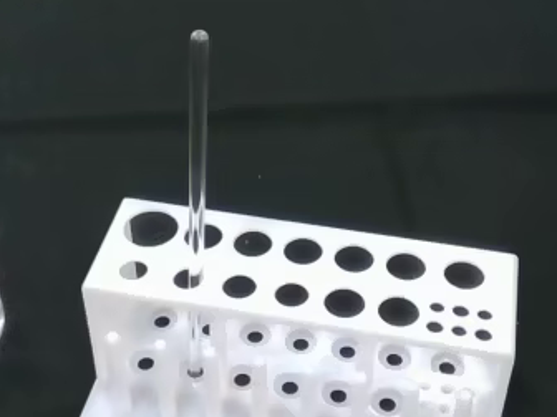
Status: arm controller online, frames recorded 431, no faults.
what is distance of the rod located at [198, 171] to the camera
(in centimeters) No need to be exact. Just the number.
48
What's the camera depth reading for the surface at [521, 32] (centimeters)? No need to be exact. Just the number.
87
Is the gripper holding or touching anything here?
No gripper can be seen in the photo, so nothing is seen being held or touched.
From where this photo was taken, how far away is the surface at [509, 277] (centimeters)? No need to be exact. Just the number.
54
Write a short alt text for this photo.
Clear rod in a white rack
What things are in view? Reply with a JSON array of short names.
["white test tube rack", "clear glass rod", "dark surface"]
Need depth of the rack located at [302, 341] from the camera. (in centimeters) No need to be exact. Just the number.
57
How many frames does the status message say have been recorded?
The status message says 431 frames have been recorded.
